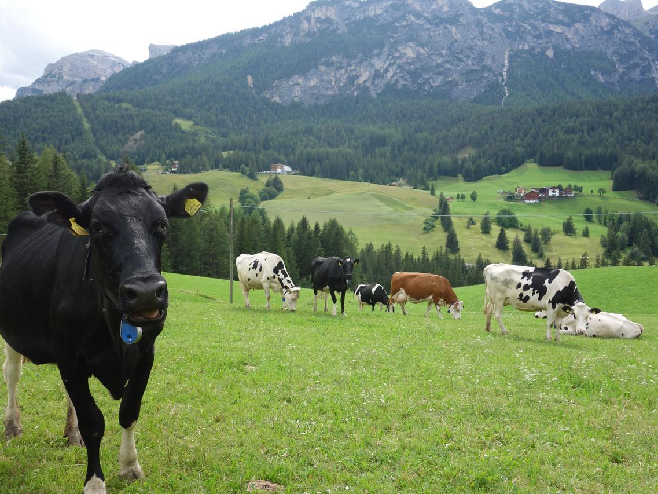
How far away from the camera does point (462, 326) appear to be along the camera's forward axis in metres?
20.3

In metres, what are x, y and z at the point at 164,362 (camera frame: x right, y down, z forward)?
(-4.27, 2.98, 11.07)

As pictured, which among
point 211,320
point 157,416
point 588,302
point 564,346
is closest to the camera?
point 157,416

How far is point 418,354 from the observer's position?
493 inches

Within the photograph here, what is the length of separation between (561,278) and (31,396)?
57.8 feet

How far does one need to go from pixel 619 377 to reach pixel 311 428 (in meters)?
8.09

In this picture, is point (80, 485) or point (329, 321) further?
point (329, 321)

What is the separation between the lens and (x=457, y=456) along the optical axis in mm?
5935

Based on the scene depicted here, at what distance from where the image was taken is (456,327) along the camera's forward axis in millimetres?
19651

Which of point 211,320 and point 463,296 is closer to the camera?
point 211,320

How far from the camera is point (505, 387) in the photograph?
9.21 meters

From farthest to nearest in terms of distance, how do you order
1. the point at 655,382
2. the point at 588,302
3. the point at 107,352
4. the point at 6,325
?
the point at 588,302
the point at 655,382
the point at 6,325
the point at 107,352

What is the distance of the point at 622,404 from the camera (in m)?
8.34

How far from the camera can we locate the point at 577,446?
20.8 ft

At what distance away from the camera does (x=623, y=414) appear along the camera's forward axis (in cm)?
768

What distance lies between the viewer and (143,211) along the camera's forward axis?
13.6 ft

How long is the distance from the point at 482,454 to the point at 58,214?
6.11m

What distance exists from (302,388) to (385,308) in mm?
30330

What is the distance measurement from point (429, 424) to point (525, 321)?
2271cm

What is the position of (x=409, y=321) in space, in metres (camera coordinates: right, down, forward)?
(4.10, 3.78, 21.78)

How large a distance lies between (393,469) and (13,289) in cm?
554

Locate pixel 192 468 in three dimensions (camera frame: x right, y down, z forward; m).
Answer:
(-1.76, 2.86, 5.52)

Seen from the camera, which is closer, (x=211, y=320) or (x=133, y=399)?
(x=133, y=399)
